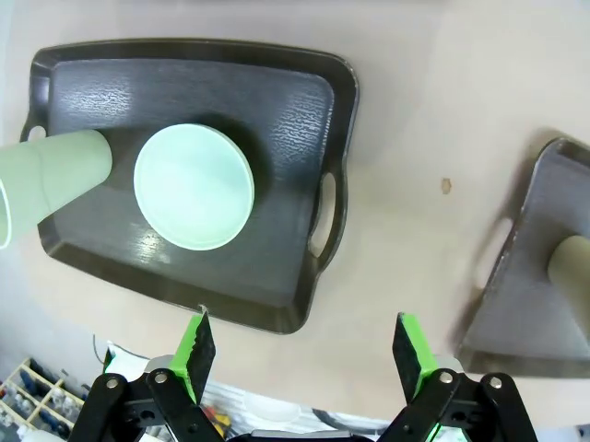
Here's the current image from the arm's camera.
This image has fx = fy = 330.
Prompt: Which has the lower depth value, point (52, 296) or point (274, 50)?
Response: Point (274, 50)

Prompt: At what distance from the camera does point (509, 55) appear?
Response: 23.1 cm

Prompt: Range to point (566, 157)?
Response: 24.4 cm

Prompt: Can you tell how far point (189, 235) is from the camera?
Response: 30.2 cm

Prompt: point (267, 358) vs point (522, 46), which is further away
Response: Point (267, 358)

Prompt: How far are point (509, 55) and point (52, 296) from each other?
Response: 72.0 cm

